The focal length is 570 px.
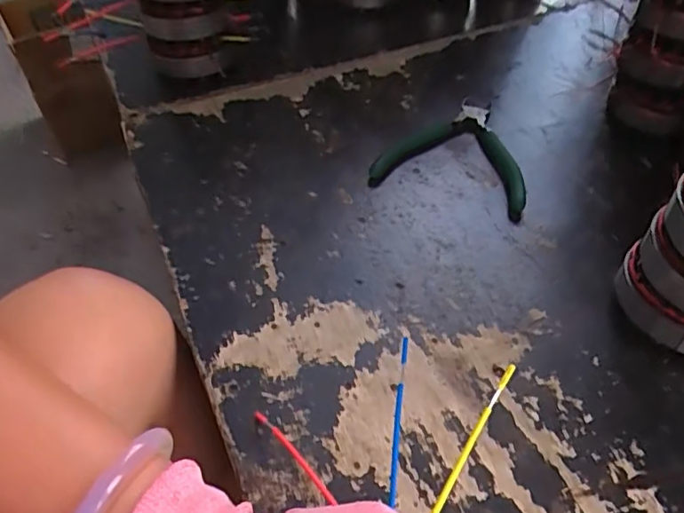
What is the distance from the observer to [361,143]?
51.8 centimetres

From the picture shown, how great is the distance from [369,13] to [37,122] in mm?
1269

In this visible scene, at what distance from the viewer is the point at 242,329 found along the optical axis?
1.221ft

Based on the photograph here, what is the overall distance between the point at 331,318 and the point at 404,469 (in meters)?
0.111

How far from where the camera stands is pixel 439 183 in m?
0.476

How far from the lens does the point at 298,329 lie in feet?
1.224

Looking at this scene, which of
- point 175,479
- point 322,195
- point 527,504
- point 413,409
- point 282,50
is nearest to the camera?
point 175,479

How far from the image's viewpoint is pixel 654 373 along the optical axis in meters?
0.350

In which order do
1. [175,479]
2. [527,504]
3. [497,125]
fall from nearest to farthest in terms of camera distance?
1. [175,479]
2. [527,504]
3. [497,125]

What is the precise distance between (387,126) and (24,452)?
15.85 inches

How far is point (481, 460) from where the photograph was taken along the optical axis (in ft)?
1.022

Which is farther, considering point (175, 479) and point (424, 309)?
point (424, 309)

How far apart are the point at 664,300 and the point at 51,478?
1.100 ft

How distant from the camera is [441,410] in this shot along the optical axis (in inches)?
13.06

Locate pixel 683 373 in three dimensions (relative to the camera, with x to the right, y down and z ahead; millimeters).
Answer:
(210, 72, 349)

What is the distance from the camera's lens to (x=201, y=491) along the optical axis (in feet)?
0.751

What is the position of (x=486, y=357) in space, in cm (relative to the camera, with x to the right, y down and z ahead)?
(9.1, 6.4, 35.7)

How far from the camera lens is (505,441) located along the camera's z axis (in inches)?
12.57

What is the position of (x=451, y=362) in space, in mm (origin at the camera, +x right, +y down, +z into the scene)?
(69, 67, 356)

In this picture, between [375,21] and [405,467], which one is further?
[375,21]

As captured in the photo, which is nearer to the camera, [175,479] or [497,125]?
[175,479]

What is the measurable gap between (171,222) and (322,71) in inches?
9.78

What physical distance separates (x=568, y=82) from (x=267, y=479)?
44.5 cm
